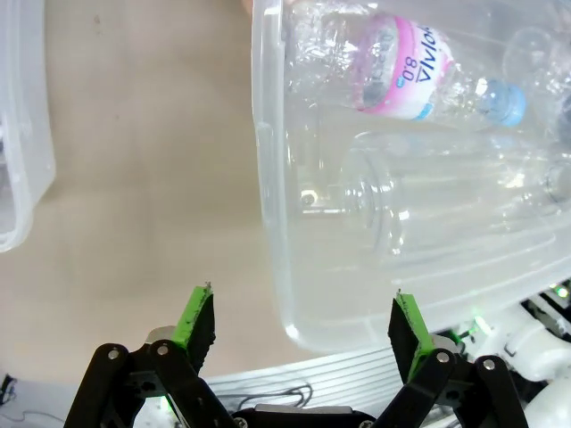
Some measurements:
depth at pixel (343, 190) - 0.297 m
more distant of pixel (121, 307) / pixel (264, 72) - pixel (121, 307)
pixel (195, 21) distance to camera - 0.229 m
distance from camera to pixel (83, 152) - 0.252 m
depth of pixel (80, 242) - 0.285 m
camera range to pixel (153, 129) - 0.260 m
